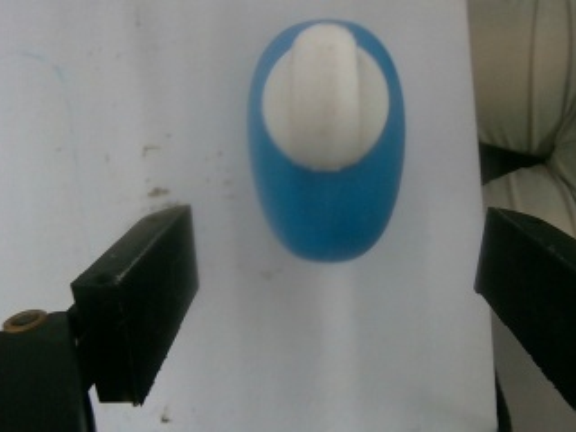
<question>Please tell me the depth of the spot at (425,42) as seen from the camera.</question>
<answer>Its depth is about 275 mm.</answer>
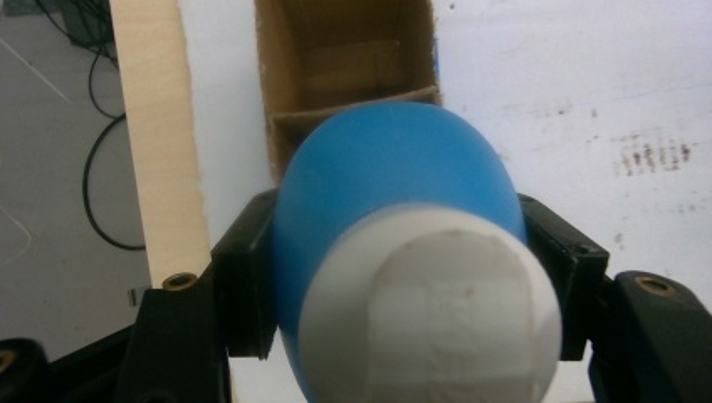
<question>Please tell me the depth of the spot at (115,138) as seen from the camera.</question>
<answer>Its depth is about 1093 mm.</answer>
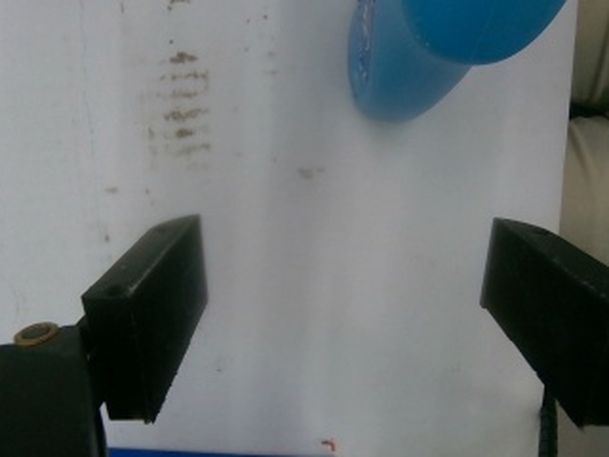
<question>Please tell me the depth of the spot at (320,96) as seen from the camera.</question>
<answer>Its depth is about 256 mm.</answer>
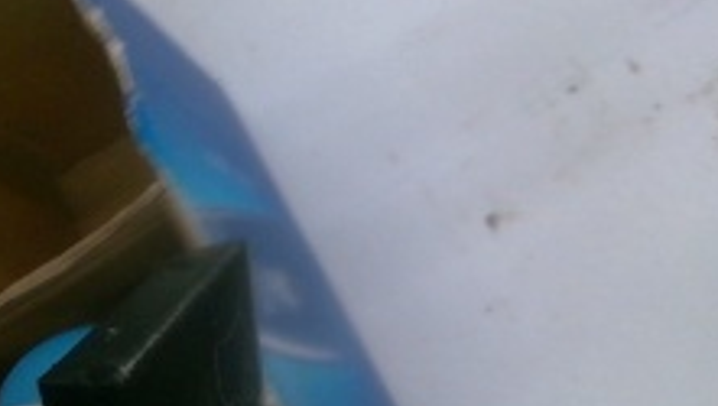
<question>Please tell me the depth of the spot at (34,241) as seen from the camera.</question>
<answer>Its depth is about 320 mm.</answer>
